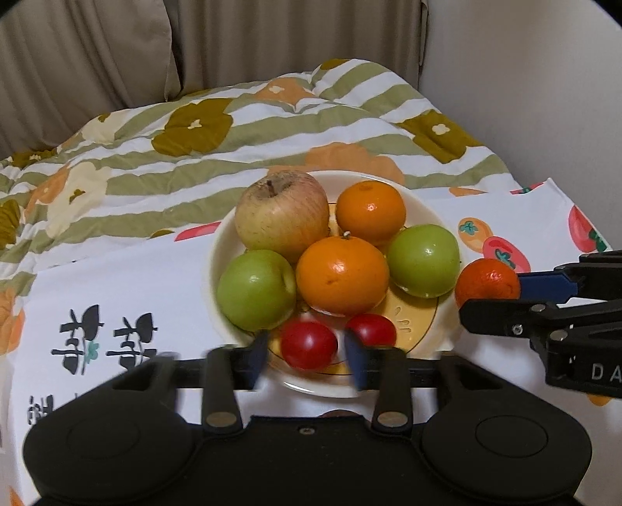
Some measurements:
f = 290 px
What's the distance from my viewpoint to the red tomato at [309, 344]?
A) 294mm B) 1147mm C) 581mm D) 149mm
D
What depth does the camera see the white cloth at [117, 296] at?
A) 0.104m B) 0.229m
B
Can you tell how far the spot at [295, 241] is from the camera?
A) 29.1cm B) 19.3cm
B
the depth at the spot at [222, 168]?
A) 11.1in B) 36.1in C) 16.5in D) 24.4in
D
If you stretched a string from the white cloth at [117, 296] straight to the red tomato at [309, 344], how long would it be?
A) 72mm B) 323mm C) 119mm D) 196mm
D
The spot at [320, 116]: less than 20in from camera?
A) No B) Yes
A
